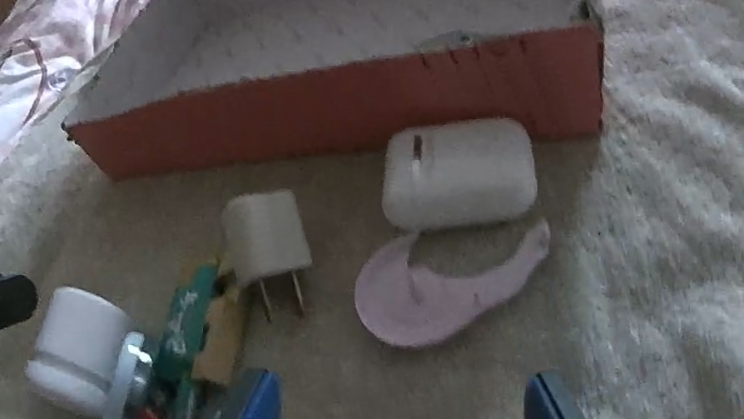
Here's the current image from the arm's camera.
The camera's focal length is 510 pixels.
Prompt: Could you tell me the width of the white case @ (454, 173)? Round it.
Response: ~5cm

